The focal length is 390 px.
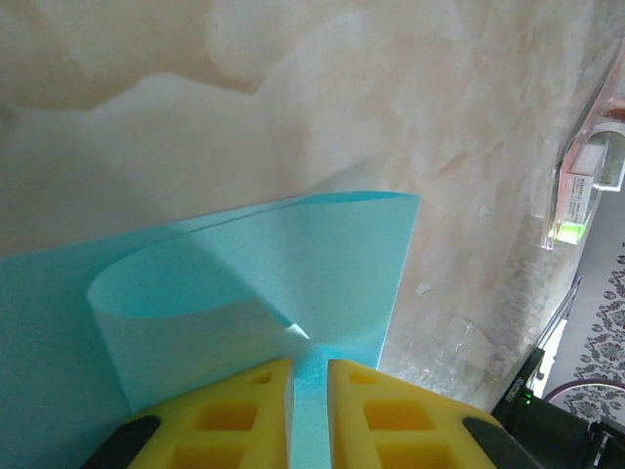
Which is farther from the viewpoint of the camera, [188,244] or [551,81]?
[551,81]

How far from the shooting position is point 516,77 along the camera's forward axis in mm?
152

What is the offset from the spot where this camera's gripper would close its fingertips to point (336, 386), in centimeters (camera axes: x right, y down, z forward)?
(0.5, -0.4, -1.7)

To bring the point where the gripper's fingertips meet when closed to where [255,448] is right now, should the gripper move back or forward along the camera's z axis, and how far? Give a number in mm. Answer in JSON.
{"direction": "back", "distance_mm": 37}

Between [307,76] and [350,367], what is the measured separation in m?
0.06

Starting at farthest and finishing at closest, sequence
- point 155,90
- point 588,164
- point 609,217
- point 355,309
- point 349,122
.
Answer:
1. point 609,217
2. point 588,164
3. point 355,309
4. point 349,122
5. point 155,90

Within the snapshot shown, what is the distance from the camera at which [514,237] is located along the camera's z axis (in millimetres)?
222

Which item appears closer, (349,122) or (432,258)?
(349,122)

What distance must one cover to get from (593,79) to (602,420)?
29.8 centimetres

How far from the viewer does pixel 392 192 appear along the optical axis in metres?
0.11

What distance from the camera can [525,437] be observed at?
0.36 metres

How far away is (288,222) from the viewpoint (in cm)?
7.9

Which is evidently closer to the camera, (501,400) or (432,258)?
(432,258)

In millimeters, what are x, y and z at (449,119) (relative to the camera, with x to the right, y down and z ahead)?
(45, -37, 120)

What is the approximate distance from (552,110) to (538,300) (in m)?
0.22

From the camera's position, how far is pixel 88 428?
0.06 meters

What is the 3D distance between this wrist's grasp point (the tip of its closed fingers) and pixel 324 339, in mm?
12

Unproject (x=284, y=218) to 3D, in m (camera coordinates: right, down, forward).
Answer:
(-0.004, -0.004, 0.078)

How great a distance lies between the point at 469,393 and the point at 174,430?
9.66 inches

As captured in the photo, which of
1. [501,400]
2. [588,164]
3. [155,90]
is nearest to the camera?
[155,90]

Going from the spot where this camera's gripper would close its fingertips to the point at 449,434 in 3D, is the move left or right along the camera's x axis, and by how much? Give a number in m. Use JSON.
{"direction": "right", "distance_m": 0.022}

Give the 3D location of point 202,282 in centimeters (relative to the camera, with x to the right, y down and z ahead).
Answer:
(-1.8, 0.8, 6.8)

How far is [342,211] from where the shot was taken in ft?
0.30

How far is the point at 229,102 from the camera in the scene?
62 millimetres

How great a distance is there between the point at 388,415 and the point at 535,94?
6.68 inches

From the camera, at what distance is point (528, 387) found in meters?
0.43

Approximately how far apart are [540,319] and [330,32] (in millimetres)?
436
